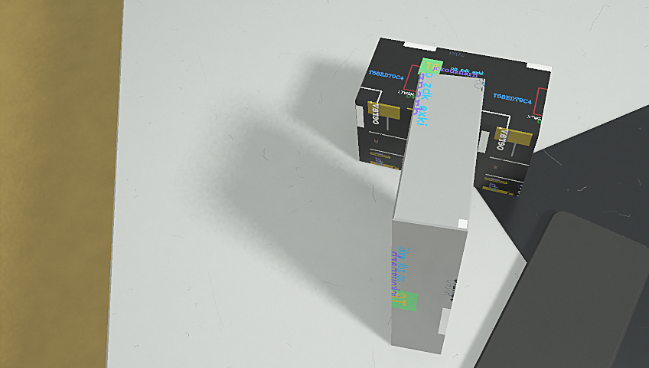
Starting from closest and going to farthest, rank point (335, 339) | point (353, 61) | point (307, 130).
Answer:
point (335, 339) → point (307, 130) → point (353, 61)

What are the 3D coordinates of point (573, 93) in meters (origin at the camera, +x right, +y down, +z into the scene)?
(0.208, -0.075, 0.510)

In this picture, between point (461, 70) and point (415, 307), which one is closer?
point (415, 307)

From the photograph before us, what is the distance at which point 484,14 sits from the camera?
1.874ft

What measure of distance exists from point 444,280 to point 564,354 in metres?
0.13

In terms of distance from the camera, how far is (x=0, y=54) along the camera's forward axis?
4.943 feet

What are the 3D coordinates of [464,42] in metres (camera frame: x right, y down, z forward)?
(0.127, -0.128, 0.554)

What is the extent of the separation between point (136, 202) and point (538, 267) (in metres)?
0.31

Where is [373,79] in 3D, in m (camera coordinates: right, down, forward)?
(0.035, -0.074, 0.436)

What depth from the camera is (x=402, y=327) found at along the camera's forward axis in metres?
0.38

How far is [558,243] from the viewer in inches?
16.80

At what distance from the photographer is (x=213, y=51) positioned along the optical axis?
0.58m

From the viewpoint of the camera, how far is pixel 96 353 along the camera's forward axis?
41.83 inches

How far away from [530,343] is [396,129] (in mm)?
169

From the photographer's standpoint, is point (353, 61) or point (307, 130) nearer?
point (307, 130)

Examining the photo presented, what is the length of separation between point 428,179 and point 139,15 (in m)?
0.44

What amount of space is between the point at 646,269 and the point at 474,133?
20.7 centimetres

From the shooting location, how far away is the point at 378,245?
1.475 ft

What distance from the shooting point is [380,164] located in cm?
48.3

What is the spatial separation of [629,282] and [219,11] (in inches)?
17.18

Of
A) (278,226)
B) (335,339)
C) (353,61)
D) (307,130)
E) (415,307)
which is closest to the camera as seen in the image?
(415,307)

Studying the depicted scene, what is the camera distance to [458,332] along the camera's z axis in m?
0.41
